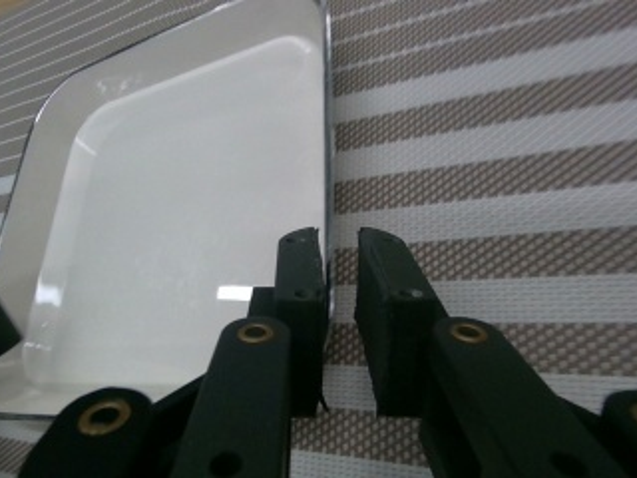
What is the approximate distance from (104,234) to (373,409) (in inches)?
5.30

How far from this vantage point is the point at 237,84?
17.9 centimetres

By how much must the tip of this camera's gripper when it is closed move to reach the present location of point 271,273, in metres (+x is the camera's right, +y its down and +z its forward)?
(-0.019, 0.004, 0.019)

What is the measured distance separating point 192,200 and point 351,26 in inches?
3.54

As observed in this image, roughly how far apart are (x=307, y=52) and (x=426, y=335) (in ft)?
0.434

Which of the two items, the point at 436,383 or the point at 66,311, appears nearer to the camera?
the point at 436,383

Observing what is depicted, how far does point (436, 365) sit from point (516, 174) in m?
0.073

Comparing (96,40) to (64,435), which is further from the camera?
(96,40)

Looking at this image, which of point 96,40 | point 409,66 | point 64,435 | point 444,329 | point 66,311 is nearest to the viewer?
point 64,435

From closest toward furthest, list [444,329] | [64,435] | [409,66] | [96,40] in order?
1. [64,435]
2. [444,329]
3. [409,66]
4. [96,40]

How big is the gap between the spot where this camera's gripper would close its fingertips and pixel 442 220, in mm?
35

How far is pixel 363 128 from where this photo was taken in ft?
0.479

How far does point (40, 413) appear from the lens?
13.6 cm

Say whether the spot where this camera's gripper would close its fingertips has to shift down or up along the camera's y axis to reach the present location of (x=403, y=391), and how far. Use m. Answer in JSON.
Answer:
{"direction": "down", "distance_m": 0.020}

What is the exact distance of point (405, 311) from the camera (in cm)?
7.4

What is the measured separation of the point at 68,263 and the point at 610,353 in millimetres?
196

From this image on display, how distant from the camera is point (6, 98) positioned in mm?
266

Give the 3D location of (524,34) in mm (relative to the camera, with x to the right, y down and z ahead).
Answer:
(63, -62, 133)

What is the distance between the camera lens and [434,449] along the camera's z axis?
7.1 centimetres

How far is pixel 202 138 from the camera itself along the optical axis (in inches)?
6.98

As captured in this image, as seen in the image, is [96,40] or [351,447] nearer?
[351,447]

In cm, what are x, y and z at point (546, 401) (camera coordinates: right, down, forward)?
(2.9, 2.1, 5.6)

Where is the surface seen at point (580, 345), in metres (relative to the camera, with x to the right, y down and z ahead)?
(0.060, 0.024, 0.101)

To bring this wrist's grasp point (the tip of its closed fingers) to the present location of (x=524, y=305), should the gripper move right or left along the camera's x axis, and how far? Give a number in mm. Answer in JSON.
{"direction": "right", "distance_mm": 46}

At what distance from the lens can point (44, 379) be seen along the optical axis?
16.8cm

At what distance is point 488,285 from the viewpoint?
0.113 metres

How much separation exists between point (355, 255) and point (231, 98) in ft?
0.302
